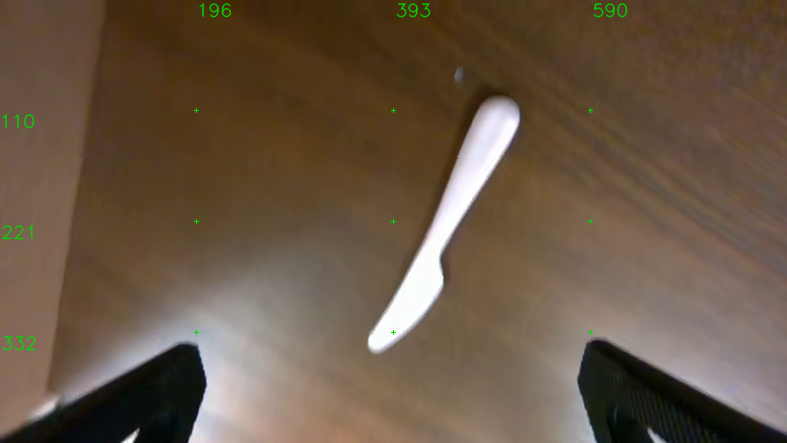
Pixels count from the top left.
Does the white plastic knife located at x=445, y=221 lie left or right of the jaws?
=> Right
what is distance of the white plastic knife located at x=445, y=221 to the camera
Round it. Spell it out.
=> Twenty-three centimetres
